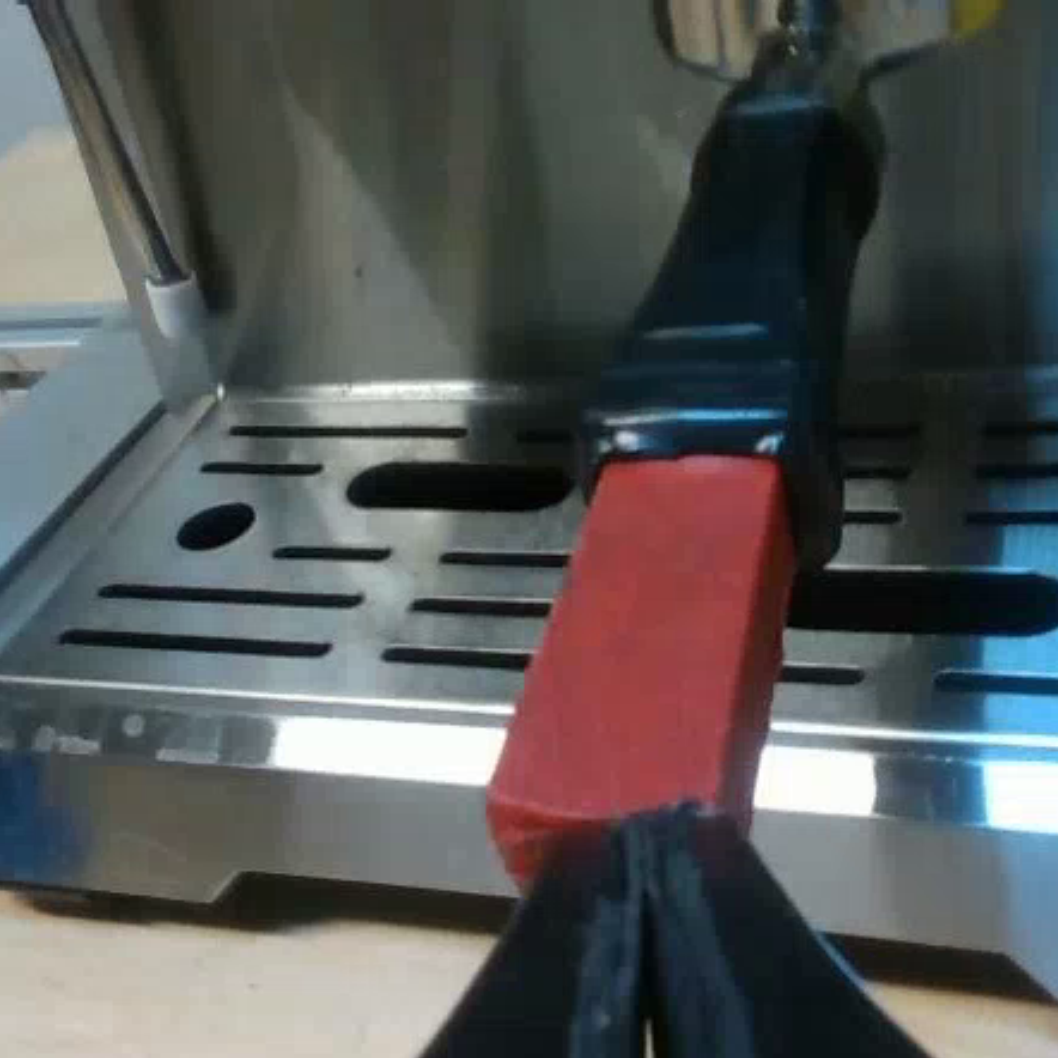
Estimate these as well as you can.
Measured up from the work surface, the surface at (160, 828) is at 35 mm.
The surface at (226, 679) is 57 mm above the work surface.
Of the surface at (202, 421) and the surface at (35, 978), the surface at (202, 421) is higher.
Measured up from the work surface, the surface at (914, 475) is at 56 mm.
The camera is 237 mm above the work surface.
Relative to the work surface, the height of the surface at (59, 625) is 57 mm.
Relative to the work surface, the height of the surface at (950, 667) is 56 mm.
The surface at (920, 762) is 54 mm above the work surface.
